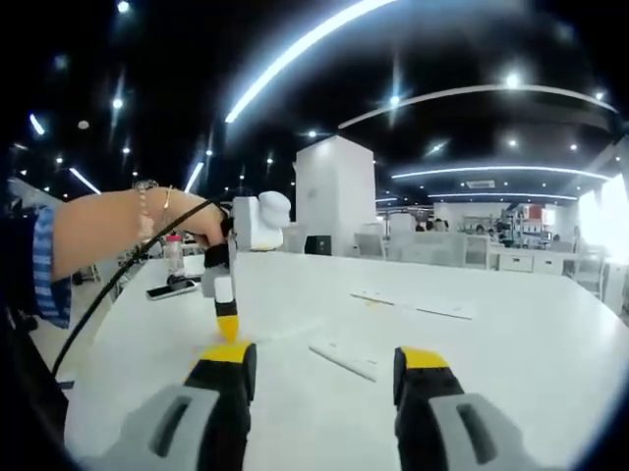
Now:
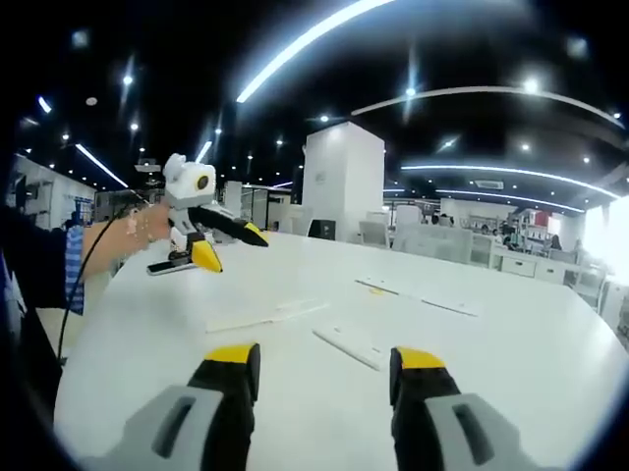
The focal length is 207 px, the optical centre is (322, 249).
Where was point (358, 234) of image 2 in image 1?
[354, 246]
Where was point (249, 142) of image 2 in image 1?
[239, 162]
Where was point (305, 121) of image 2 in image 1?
[293, 137]
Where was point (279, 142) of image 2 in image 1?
[269, 161]
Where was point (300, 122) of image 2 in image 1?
[289, 138]
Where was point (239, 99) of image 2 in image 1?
[228, 119]
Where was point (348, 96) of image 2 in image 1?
[334, 109]
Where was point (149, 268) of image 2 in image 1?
[149, 293]
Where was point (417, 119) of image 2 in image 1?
[403, 126]
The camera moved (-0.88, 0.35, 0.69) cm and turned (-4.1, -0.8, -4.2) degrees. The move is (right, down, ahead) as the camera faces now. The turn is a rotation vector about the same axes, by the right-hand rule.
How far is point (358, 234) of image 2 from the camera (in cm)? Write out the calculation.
Same point in image 1: (354, 246)
Lens distortion: small
Corrected for the turn = (354, 246) rotated by (4.1, 0.8, 4.2) degrees = (358, 234)
Disparity in x = 358 − 358 = 0 px, too small to triangulate
Depth ≈ 322.3 cm
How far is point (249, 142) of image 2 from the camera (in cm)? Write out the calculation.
Same point in image 1: (239, 162)
Lens distortion: too large to triangulate
Depth ≈ 364.6 cm
